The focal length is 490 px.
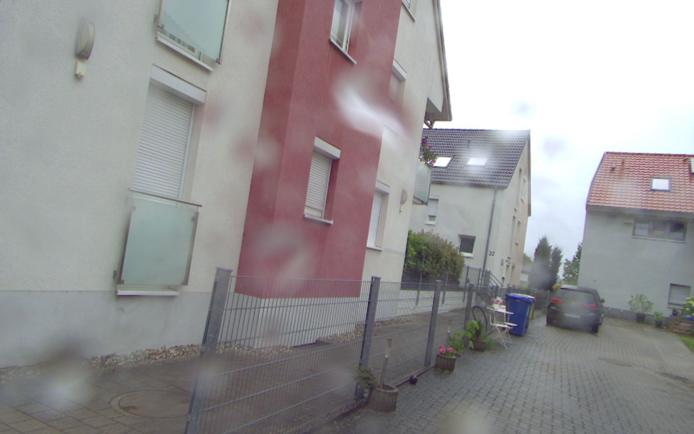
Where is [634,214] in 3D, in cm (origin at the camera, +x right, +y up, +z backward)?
(1542, 14, -2599)

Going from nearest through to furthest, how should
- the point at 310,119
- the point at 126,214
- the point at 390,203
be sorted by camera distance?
1. the point at 126,214
2. the point at 310,119
3. the point at 390,203

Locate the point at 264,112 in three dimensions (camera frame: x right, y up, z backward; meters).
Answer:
(-1.24, 1.51, -7.47)

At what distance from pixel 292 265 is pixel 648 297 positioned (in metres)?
24.5

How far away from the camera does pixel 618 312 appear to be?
25.9 m

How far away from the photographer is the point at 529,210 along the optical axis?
3333cm

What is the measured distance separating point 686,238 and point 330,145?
2460 centimetres

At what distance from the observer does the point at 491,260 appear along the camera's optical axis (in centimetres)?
2472

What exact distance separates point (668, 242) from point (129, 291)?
2753 centimetres

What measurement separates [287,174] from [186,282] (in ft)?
7.00

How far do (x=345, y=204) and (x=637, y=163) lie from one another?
90.6ft

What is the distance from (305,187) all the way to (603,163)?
28620 millimetres

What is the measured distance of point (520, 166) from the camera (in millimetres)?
28434

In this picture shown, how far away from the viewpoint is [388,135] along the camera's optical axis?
1167 centimetres

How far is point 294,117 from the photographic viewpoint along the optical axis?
738cm

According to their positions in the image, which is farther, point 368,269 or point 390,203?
point 390,203

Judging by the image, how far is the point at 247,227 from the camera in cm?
734

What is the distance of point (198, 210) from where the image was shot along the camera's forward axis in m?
6.52

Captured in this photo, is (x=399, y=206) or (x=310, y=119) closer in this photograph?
(x=310, y=119)

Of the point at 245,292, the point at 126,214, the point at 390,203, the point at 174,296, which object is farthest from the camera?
the point at 390,203

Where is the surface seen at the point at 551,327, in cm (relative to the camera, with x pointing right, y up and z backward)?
(727, -379, -1704)

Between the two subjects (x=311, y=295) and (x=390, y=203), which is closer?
(x=311, y=295)

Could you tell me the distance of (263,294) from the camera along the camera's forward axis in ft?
23.2
